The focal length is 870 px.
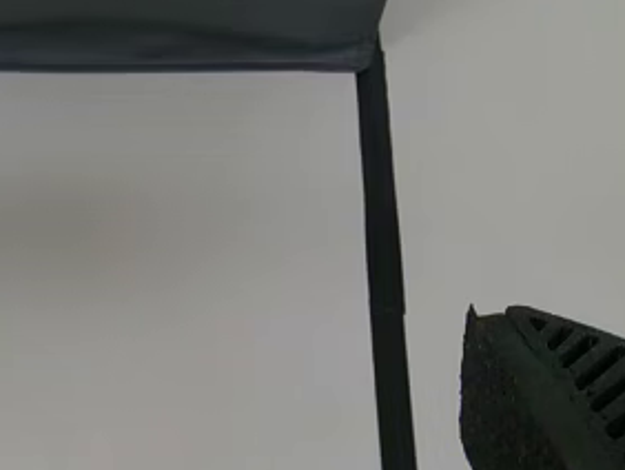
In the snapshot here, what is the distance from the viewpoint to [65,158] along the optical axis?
496 mm

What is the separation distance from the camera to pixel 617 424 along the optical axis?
3.58 inches

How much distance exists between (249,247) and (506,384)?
1.274 feet

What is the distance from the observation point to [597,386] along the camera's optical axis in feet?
0.318

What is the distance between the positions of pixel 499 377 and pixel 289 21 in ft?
1.412

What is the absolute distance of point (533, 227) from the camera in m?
0.513

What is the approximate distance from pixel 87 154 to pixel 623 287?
1.028 ft

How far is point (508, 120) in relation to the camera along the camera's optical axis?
1.793 ft

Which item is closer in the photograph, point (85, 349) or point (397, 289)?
point (85, 349)

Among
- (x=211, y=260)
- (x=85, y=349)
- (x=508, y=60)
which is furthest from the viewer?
(x=508, y=60)

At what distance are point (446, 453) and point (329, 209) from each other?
0.150m

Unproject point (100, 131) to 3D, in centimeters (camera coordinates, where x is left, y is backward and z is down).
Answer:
(12.5, -50.7, -6.0)

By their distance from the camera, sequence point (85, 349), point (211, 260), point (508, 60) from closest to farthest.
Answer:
1. point (85, 349)
2. point (211, 260)
3. point (508, 60)

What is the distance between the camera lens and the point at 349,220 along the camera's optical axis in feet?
1.640

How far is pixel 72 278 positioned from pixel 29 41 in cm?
14.7

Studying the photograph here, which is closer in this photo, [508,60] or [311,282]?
[311,282]

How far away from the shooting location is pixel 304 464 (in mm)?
431

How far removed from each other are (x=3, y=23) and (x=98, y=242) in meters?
0.139

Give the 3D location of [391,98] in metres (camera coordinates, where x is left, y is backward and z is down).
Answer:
(-0.047, -0.544, -0.083)

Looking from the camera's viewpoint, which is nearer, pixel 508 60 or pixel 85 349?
pixel 85 349

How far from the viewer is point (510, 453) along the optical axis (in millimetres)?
99

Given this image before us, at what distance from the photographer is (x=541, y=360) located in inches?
4.02

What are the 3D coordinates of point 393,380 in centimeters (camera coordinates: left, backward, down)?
(-4.2, -45.8, 7.6)
